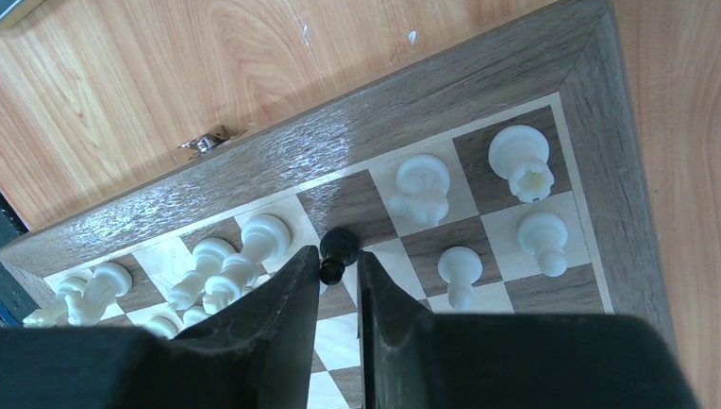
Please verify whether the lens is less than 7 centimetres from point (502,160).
No.
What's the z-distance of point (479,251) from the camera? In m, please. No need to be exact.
~0.15 metres.
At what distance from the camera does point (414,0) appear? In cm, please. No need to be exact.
~14 centimetres.
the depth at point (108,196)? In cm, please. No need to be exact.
~21 centimetres.
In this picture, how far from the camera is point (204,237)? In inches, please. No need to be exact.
~7 inches.
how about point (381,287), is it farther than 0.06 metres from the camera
Yes.
